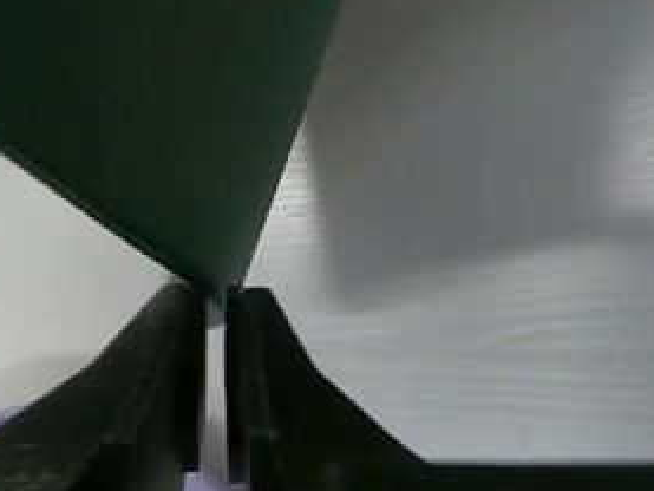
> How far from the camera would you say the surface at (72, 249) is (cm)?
37.9 centimetres
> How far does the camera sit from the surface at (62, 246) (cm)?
38.1 centimetres
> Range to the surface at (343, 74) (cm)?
31.9 centimetres
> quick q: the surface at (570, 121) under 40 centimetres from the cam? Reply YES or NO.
YES
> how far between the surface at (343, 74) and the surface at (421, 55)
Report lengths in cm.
2.9 centimetres
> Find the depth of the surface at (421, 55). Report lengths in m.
0.306 metres
